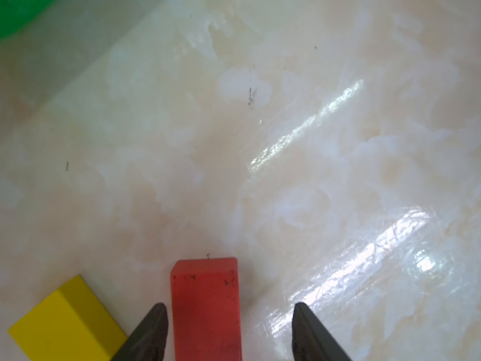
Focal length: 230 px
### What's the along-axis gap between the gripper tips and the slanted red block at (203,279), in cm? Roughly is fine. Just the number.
1

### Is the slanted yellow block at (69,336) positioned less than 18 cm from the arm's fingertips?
yes

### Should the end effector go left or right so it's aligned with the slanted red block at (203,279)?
left

